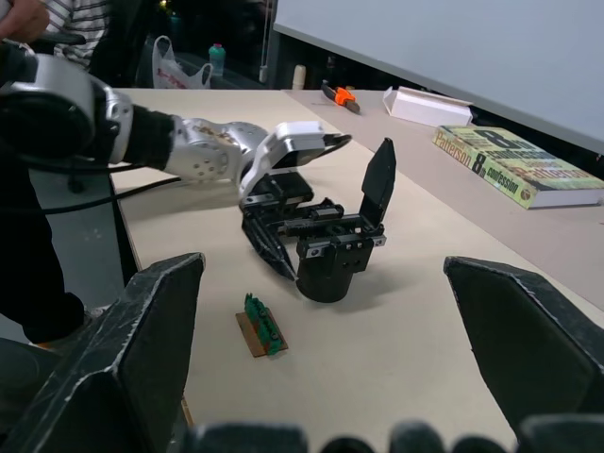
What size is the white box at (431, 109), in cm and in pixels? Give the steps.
Real size ~ 18.9 cm
Endpoints: (383, 98), (471, 118)
Size in the image = sqrt((471 - 383)**2 + (118 - 98)**2) = 90 px
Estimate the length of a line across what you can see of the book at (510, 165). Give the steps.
Real size ~ 26.4 cm
Endpoints: (438, 128), (584, 204)
Size in the image = sqrt((584 - 438)**2 + (204 - 128)**2) = 165 px
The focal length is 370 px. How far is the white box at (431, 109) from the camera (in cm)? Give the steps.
Distance = focal length * real size / size in the image = 370 * 18.9 / 90 = 77.7 cm
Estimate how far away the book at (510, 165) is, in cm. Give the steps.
Distance = focal length * real size / size in the image = 370 * 26.4 / 165 = 59.2 cm
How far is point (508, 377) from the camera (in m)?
0.077
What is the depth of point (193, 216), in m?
0.373
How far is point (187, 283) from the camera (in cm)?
8.9
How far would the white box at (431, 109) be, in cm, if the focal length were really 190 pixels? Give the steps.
Distance = focal length * real size / size in the image = 190 * 18.9 / 90 = 39.9 cm
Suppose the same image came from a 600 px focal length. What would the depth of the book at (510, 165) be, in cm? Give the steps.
Distance = focal length * real size / size in the image = 600 * 26.4 / 165 = 96.0 cm
